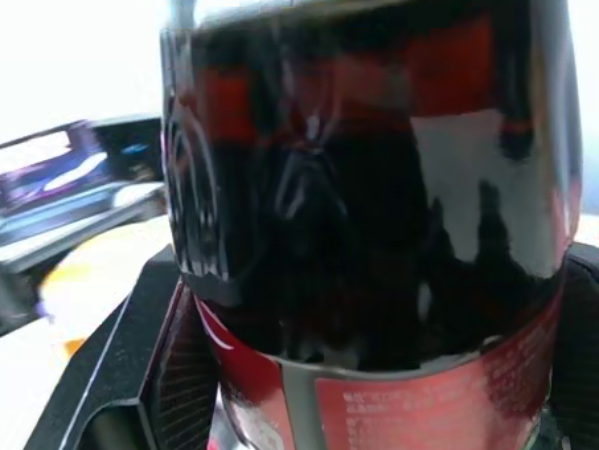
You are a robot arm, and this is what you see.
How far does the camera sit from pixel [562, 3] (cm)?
6.2 cm, roughly.
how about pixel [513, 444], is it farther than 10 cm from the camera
no
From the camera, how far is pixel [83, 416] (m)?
Roughly 0.056 m from the viewpoint.
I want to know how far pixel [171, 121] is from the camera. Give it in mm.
About 62 mm.
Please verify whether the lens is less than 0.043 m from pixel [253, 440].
no
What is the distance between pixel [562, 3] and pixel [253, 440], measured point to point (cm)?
About 6.8 cm, straight-line.
